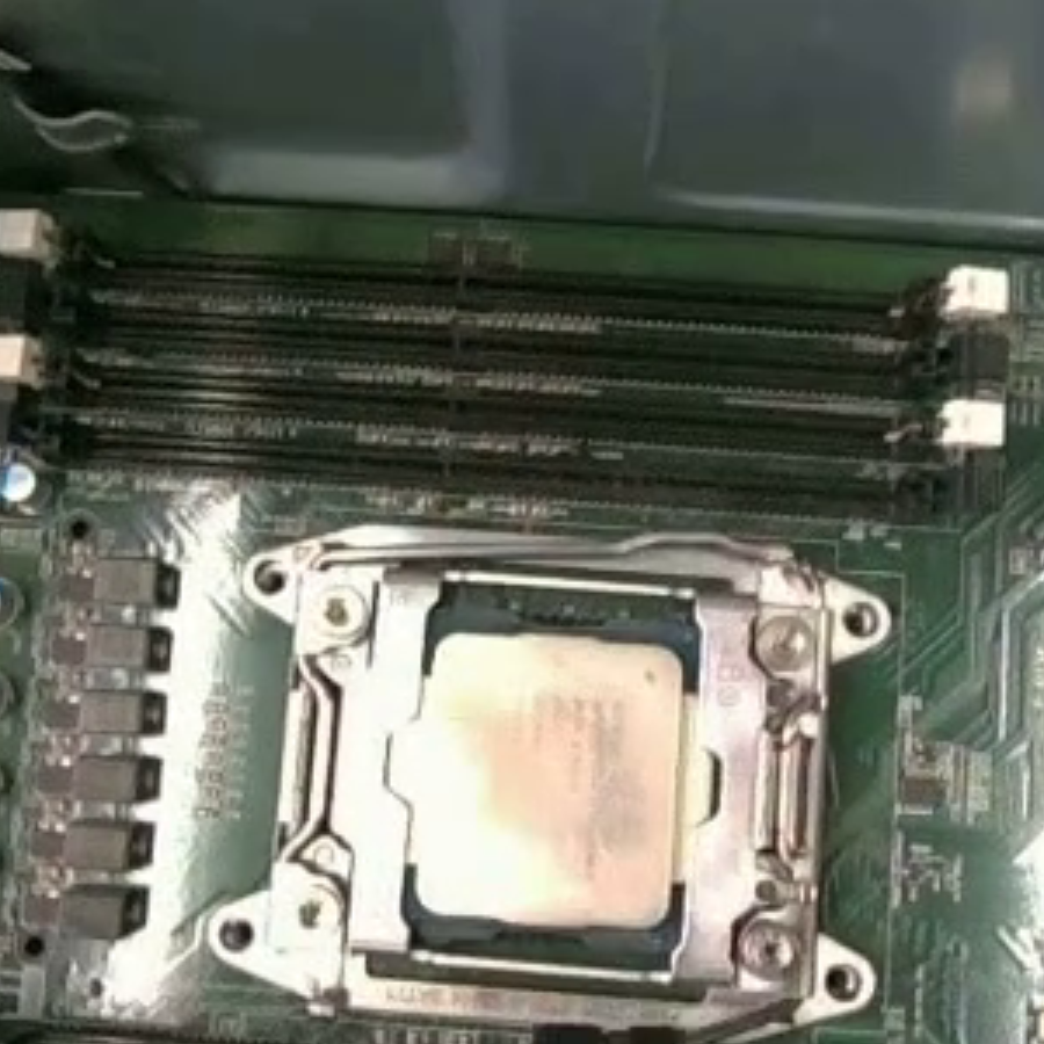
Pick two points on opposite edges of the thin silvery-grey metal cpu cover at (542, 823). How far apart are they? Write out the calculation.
Real size: about 7.5 cm
Opposite edges: (527, 1029), (564, 540)
Apparent size = sqrt((564 - 527)^2 + (1029 - 540)^2) = 490 px
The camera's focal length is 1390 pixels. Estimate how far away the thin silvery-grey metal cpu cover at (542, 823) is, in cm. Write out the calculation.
Distance = focal length * real size / apparent size = 1390 * 7.5 / 490 = 21.3 cm
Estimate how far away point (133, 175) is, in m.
0.227
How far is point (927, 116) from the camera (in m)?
0.188
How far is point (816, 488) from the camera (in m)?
0.218
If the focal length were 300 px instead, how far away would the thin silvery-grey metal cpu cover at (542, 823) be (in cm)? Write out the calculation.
Distance = focal length * real size / apparent size = 300 * 7.5 / 490 = 4.6 cm
